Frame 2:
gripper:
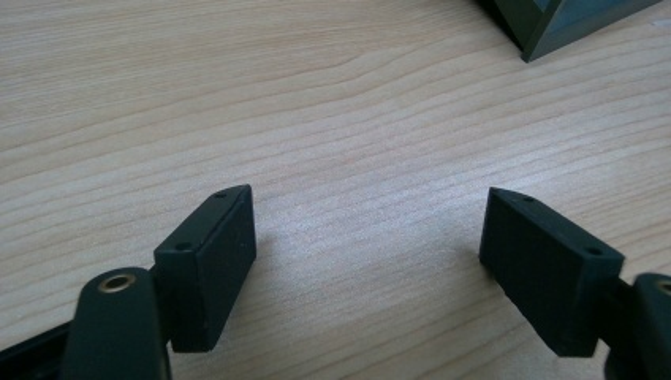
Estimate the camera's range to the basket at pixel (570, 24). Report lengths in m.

0.143m

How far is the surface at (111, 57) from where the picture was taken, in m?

0.150m

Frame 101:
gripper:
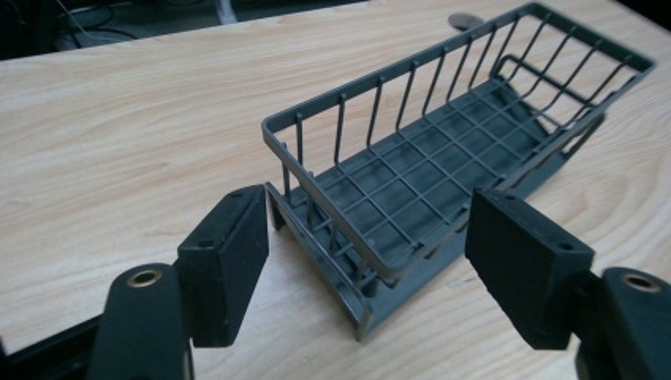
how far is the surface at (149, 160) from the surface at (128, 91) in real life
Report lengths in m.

0.090m

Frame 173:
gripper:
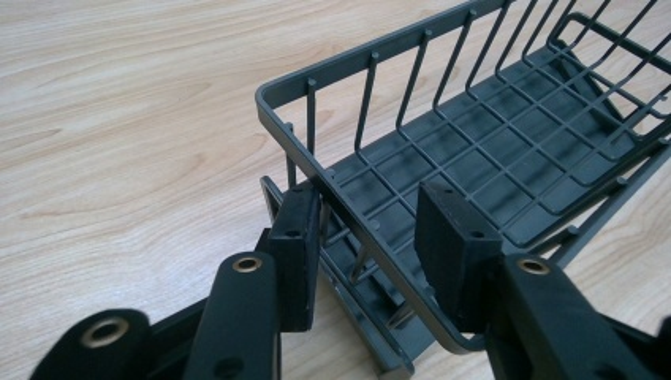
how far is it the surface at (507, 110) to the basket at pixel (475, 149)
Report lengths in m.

0.047m

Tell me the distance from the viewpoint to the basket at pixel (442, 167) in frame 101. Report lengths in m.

0.260m

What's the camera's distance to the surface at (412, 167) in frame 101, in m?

0.257m

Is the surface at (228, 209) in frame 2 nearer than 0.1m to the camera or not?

Yes

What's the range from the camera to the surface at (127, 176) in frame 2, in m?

0.122m

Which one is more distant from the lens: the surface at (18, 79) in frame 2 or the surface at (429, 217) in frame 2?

The surface at (18, 79) in frame 2

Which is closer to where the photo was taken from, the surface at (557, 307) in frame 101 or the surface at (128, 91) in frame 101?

The surface at (557, 307) in frame 101

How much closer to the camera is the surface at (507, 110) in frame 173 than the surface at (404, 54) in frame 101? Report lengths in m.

0.152m

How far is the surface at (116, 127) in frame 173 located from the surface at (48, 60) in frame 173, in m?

0.091m

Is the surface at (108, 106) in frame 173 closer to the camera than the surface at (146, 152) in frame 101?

Yes

